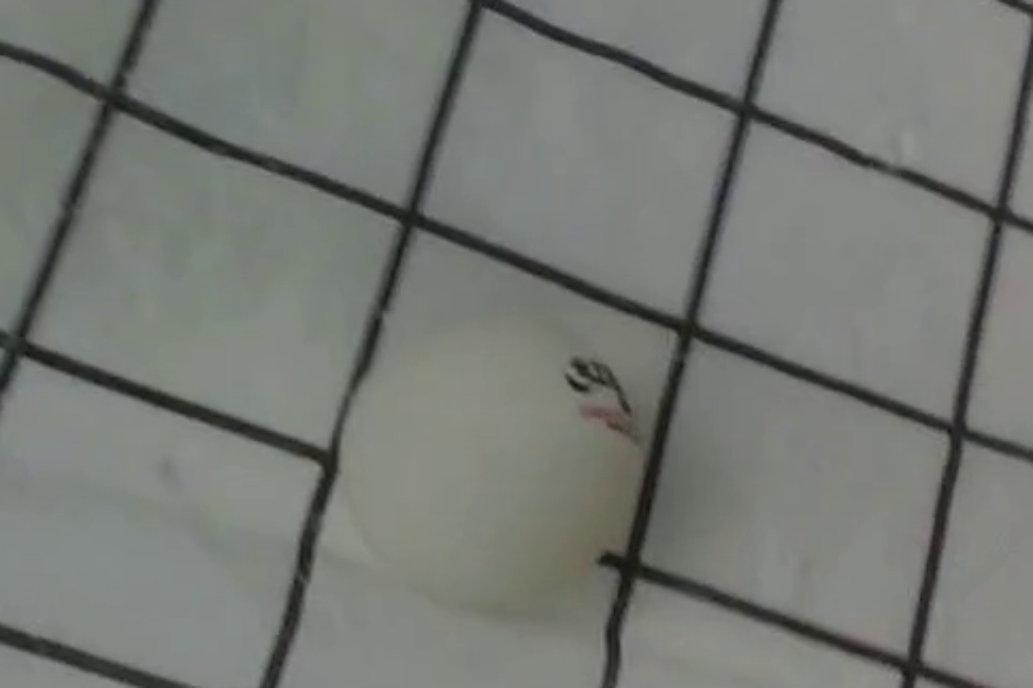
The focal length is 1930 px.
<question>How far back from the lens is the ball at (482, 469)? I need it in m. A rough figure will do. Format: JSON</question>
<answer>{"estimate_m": 0.25}</answer>
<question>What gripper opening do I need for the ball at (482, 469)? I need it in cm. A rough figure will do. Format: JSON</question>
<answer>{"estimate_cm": 4}</answer>
